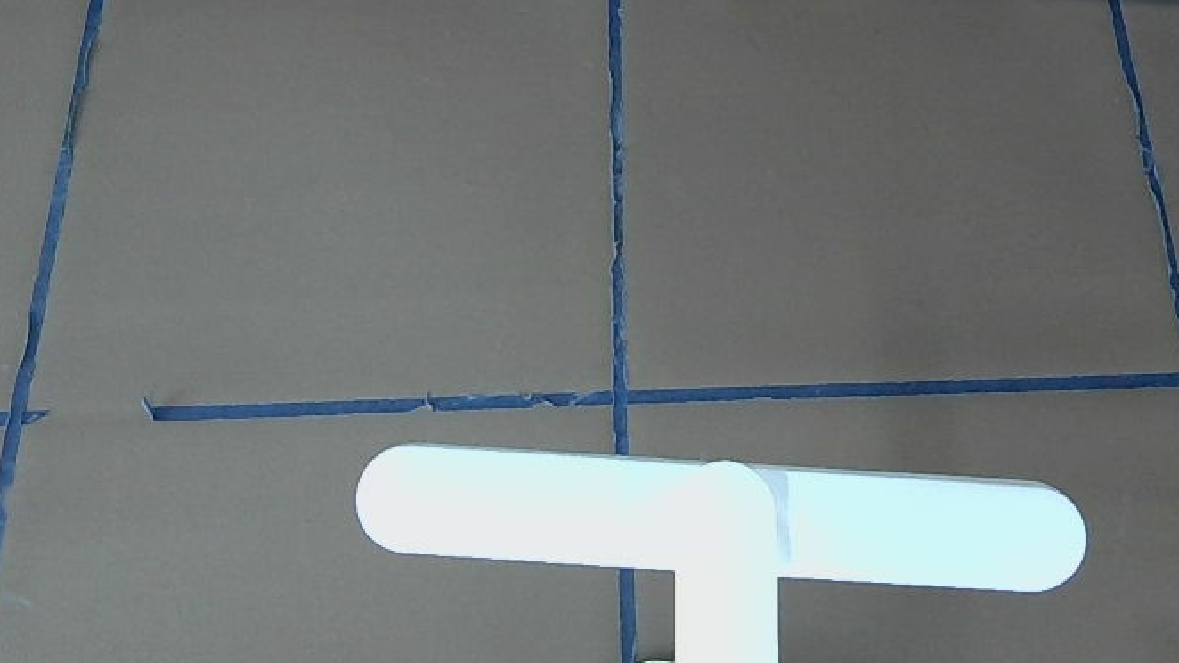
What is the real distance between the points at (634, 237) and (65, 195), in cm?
40.9
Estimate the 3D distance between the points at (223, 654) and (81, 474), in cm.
15.7
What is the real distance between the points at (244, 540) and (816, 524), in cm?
47.1
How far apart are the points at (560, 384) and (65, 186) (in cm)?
38.8
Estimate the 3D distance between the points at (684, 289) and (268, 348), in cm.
28.9
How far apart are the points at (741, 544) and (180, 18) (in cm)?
69.9
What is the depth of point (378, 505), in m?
0.461
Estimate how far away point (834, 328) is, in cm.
86.5
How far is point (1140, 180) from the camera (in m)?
0.922
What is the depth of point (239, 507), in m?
0.792
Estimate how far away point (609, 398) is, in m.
0.835
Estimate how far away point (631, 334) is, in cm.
85.2
